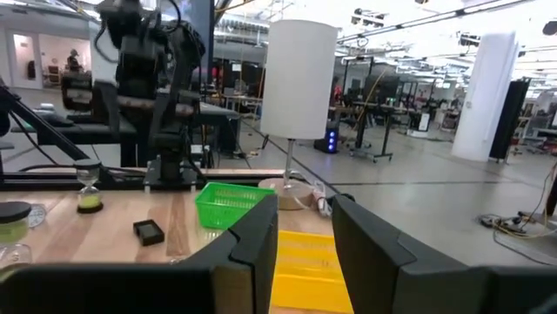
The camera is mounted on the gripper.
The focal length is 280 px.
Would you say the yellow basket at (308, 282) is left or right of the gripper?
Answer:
right
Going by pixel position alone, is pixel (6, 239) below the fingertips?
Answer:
yes
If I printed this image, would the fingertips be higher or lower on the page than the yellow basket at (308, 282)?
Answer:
higher
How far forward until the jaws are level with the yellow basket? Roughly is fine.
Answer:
approx. 178 mm
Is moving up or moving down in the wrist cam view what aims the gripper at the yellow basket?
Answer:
down
